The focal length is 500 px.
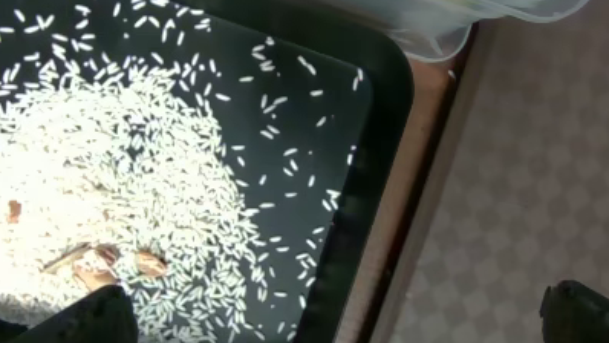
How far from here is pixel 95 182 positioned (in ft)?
0.794

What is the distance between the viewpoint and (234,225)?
0.249 m

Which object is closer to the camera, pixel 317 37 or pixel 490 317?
pixel 317 37

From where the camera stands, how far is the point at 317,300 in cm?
25.2

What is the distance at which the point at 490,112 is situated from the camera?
0.831 feet

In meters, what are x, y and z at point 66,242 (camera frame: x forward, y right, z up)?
(0.243, -0.111, -0.033)

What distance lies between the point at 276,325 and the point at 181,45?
14.5 centimetres

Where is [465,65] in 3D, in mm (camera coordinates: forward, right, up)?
(250, 84, 55)

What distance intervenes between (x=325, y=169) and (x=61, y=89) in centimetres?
13.0

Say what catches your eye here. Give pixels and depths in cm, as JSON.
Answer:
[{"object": "black tray", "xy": [378, 149], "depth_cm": 24.2}, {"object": "rice grains", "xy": [74, 166], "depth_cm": 24.1}]

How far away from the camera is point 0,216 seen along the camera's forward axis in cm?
24.0

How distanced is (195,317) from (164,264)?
0.030 meters

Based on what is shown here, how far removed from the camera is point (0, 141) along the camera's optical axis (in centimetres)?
23.8

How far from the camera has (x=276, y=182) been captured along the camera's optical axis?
24.9 cm

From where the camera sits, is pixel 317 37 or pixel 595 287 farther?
pixel 595 287

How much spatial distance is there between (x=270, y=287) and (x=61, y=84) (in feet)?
0.454

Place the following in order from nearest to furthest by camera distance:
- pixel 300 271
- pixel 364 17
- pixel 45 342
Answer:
pixel 45 342 → pixel 364 17 → pixel 300 271

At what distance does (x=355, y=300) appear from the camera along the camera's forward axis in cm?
25.8
